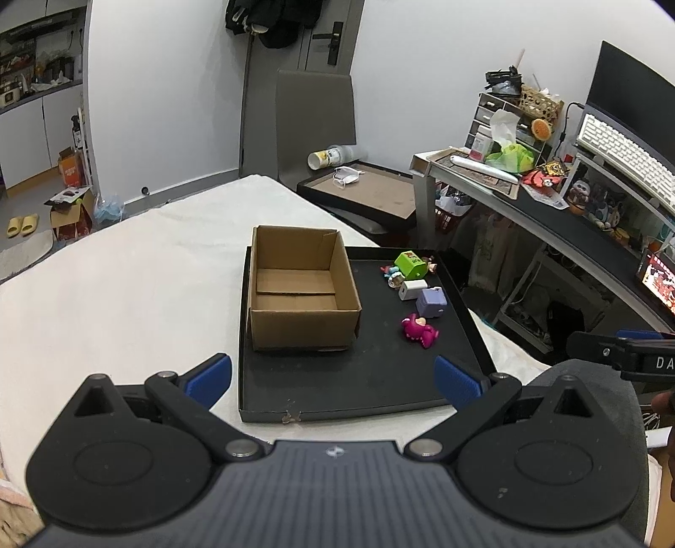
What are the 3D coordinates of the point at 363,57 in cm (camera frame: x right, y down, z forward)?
(11.7, -86.3, 97.6)

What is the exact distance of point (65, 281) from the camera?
0.47m

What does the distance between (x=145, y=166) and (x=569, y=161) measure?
1.78 m

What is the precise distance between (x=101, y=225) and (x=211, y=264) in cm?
108.9

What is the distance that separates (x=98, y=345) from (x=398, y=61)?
3.899 ft

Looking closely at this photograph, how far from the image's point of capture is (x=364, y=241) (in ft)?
2.29

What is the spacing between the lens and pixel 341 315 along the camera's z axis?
0.40 m

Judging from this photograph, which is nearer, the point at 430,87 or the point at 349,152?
the point at 430,87

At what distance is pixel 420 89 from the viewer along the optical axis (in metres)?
0.91

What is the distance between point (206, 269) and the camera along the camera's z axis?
0.56 meters

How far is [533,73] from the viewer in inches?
23.96

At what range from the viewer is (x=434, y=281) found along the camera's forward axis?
627 millimetres

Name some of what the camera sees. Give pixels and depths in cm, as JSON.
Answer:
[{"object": "grey chair", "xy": [314, 122], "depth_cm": 99.5}, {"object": "door", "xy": [327, 38], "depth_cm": 100.9}]

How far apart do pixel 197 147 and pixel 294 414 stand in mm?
1633

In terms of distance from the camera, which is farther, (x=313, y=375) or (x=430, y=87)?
(x=430, y=87)

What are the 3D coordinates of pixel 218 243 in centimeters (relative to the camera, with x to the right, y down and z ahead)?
(-24.2, -8.3, 62.7)

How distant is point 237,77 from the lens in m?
1.42

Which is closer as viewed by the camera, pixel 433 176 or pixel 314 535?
pixel 314 535
